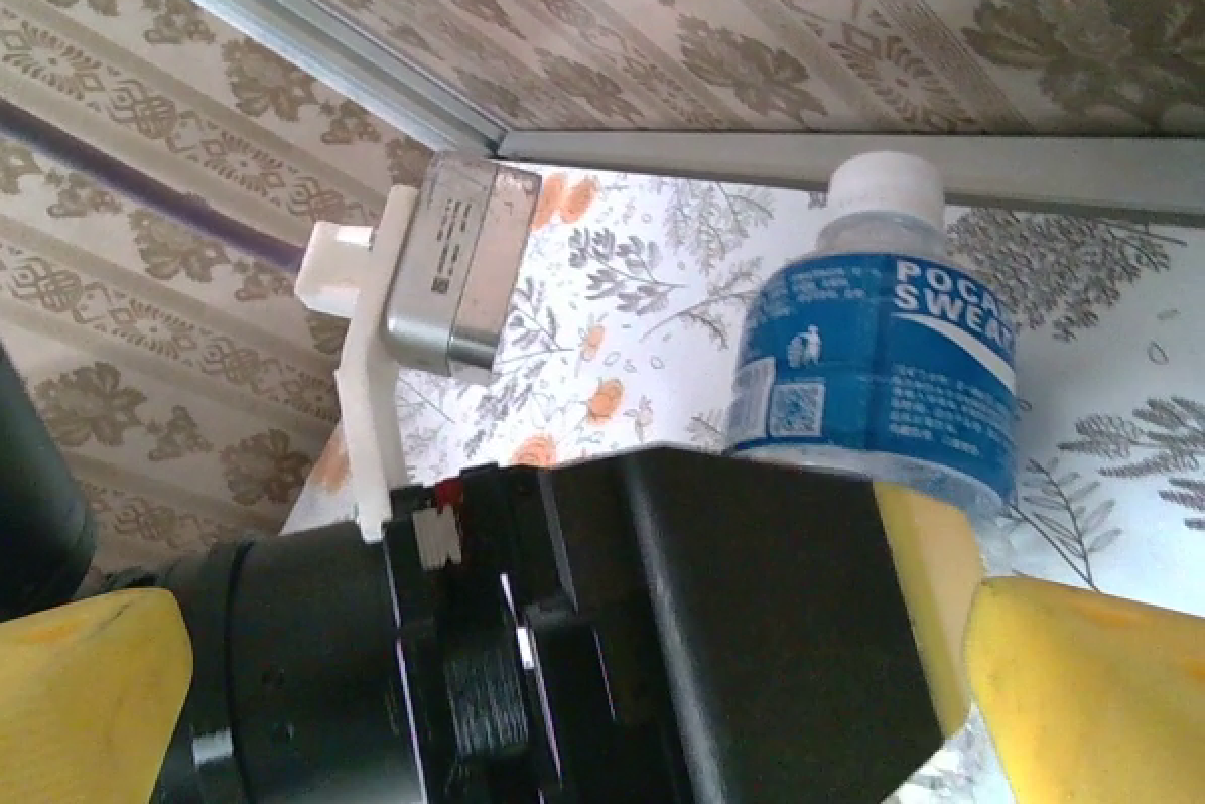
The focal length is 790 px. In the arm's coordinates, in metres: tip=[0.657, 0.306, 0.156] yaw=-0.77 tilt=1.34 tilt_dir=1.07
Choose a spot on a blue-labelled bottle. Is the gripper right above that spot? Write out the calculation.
Blue-labelled bottle: pixel (875, 349)
Going straight down, the gripper lands at: (1066, 799)
Offset right in the picture ~ 0.019 m (measured in the arm's xy plane; from this camera angle, the point appears left of the landing spot)
Offset up in the picture ~ 0.070 m
Picture right, in the arm's axes = (cos(yaw), sin(yaw)) = (cos(-0.77), sin(-0.77)) = (0.718, -0.696)
Picture up, in the arm's axes = (-sin(yaw), cos(yaw)) = (0.696, 0.718)
Move = offset right * picture right + offset up * picture up = 0.019 * (0.718, -0.696) + 0.070 * (0.696, 0.718) = (0.062, 0.037) m
Target = tip + move = (0.657, 0.306) + (0.062, 0.037) = (0.719, 0.343) m
Distance to move = sqrt(0.062**2 + 0.037**2) = 0.072 m
Lined up (within 0.02 m)? 0.072 >= 0.02, so no
